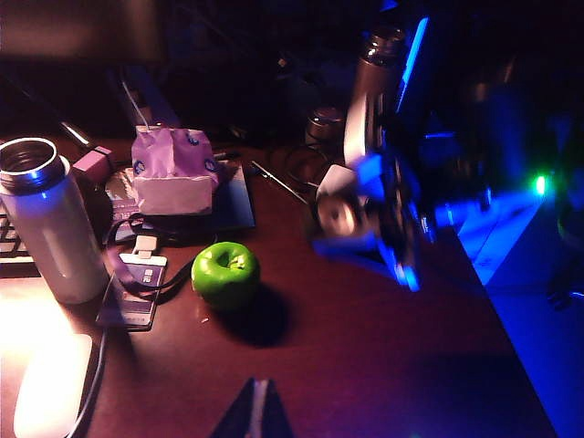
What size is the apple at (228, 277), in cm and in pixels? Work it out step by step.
True size ~ 8.1 cm
Edge pixels: (203, 250), (250, 300)
Size in the image = sqrt((250 - 203)**2 + (300 - 250)**2) = 69 px
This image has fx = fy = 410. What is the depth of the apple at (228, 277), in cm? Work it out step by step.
Depth = focal length * true size / size in the image = 410 * 8.1 / 69 = 48.1 cm
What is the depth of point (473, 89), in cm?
32.2
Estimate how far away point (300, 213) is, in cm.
64.9
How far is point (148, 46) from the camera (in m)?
0.633
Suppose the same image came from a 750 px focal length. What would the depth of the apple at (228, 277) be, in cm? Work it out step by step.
Depth = focal length * true size / size in the image = 750 * 8.1 / 69 = 88.0 cm
